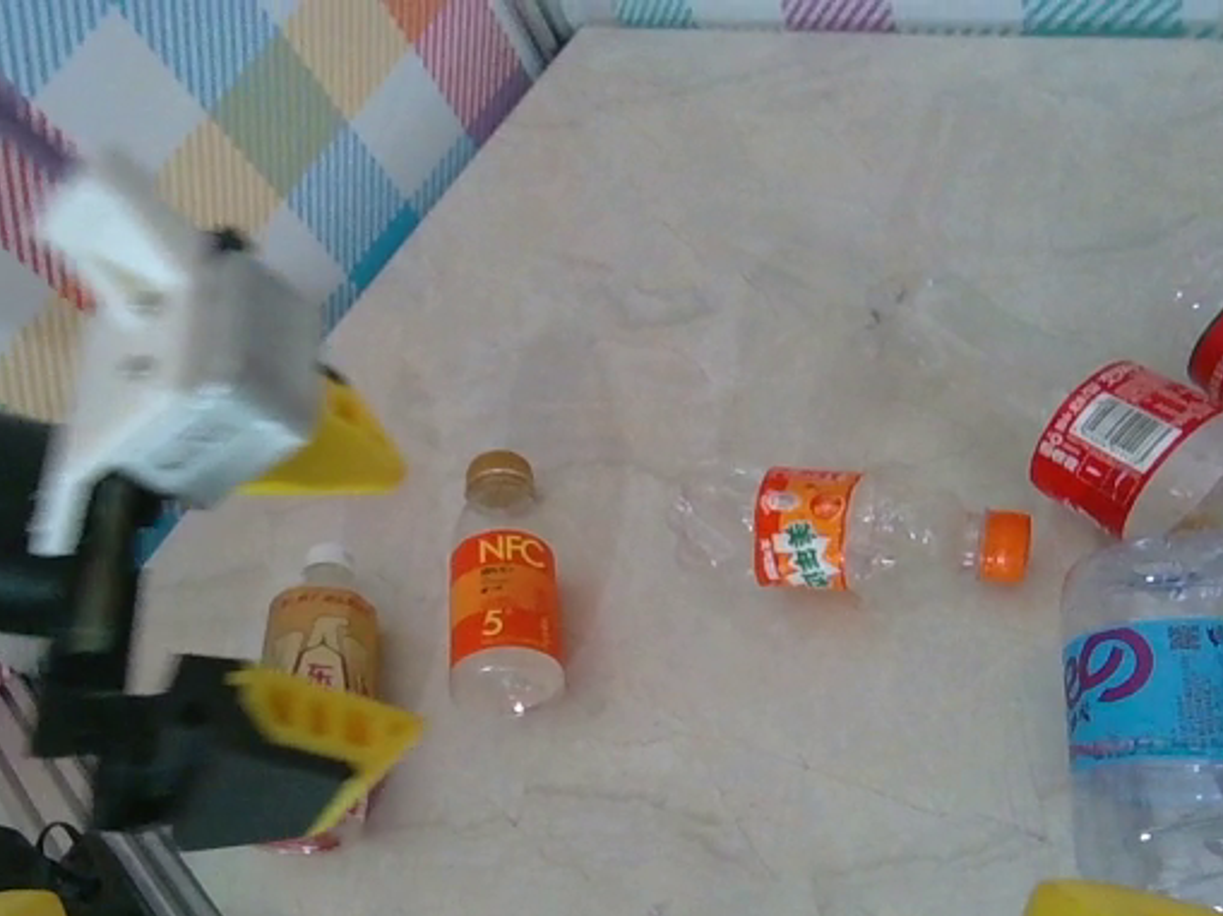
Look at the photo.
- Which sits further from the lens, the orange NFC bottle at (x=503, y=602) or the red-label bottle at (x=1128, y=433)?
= orange NFC bottle
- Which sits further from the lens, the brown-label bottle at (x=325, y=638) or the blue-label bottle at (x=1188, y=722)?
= brown-label bottle
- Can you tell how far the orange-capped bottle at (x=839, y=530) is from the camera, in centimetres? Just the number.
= 40.8
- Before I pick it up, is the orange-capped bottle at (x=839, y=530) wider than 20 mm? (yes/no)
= Yes
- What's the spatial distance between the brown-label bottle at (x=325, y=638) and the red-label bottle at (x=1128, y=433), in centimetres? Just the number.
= 39.0
